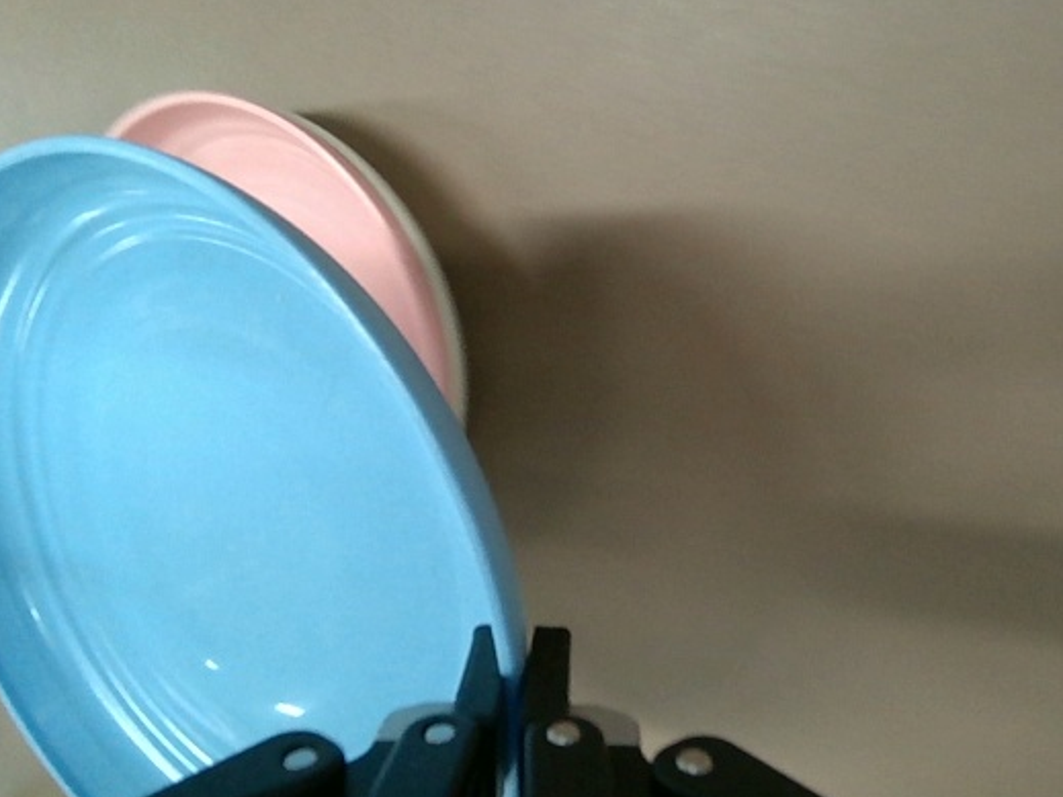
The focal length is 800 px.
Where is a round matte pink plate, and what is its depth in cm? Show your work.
Position in the image: (271, 154)
Opposite edges: (172, 94), (457, 325)
Size in pixels = √((457 - 172)² + (325 - 94)²) = 367 px
Real size ≈ 13.9 cm
Depth = focal length × real size / size in pixels = 800 × 13.9 / 367 = 30.3 cm
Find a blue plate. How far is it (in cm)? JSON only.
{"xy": [207, 502], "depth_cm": 18.8}
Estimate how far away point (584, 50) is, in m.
0.259
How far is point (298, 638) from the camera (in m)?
0.185
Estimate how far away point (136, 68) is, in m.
0.354
